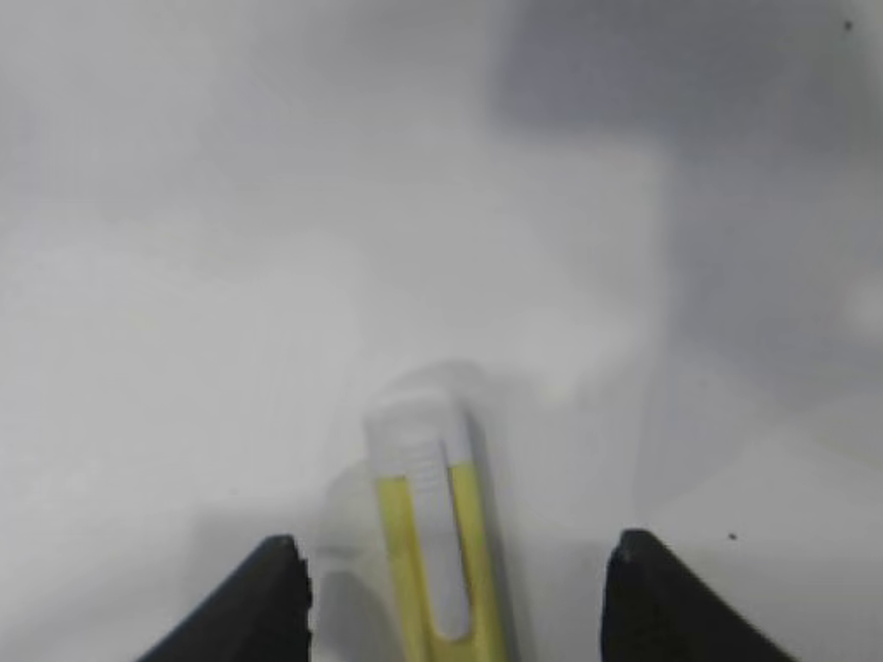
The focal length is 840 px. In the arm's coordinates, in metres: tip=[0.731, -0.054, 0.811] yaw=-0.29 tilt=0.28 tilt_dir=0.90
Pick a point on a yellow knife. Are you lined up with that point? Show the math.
Yellow knife: at (455, 638)
Spot straight below the gripper: (447, 540)
Error right in the image ≈ 0.000 m
Error up in the image ≈ -0.015 m
Image right, in the arm's axes = (cos(yaw), sin(yaw)) = (cos(-0.29), sin(-0.29)) = (0.958, -0.286)
Image up, in the arm's axes = (-sin(yaw), cos(yaw)) = (0.286, 0.958)
Move = error right * image right + error up * image up = 0.000 * (0.958, -0.286) + (-0.015) * (0.286, 0.958) = (-0.004, -0.014) m
Goal = tip + move = (0.731, -0.054) + (-0.004, -0.014) = (0.727, -0.068) m
Length of the move = sqrt((-0.004)^2 + (-0.014)^2) = 0.015 m
Lined up (within 0.02 m)? 0.015 < 0.02, so yes
